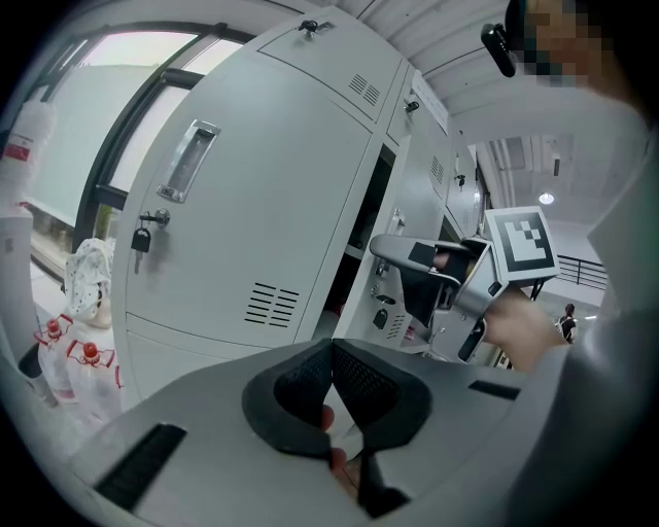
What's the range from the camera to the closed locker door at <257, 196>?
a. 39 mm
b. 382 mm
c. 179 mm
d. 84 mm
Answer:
c
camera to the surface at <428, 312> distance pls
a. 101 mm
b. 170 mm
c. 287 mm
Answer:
b
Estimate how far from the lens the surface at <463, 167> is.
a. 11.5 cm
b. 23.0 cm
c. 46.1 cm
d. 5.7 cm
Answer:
c
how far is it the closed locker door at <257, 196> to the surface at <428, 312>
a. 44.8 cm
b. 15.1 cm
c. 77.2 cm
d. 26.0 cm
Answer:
d
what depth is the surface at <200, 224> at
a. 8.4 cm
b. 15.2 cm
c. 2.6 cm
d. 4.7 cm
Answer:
b
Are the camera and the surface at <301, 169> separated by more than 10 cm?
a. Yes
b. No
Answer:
a
